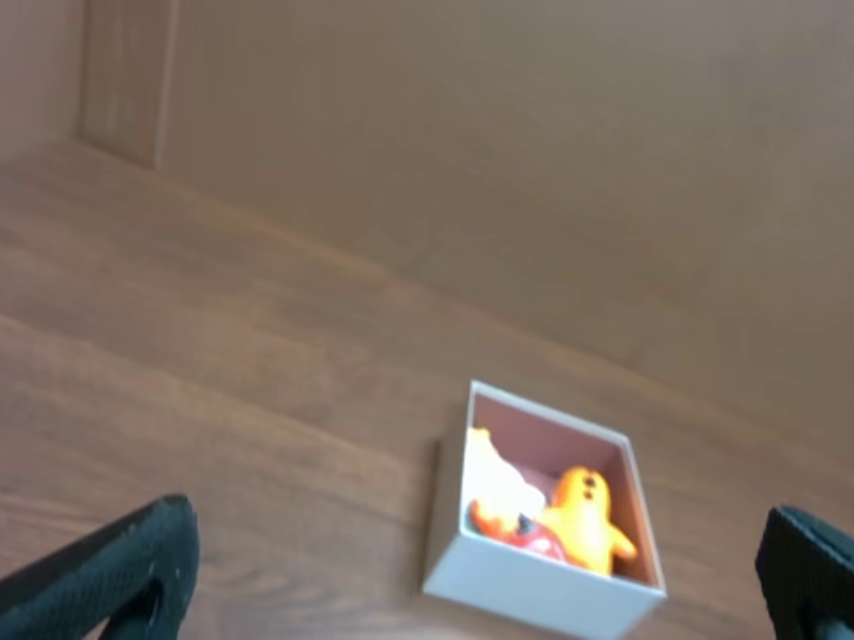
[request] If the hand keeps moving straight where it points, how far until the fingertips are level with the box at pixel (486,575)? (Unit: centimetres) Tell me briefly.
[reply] 26.5 cm in the pointing direction.
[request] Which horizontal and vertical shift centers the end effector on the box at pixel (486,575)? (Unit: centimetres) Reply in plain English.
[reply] 0.3 cm to the right and 32.6 cm down, then it's aligned.
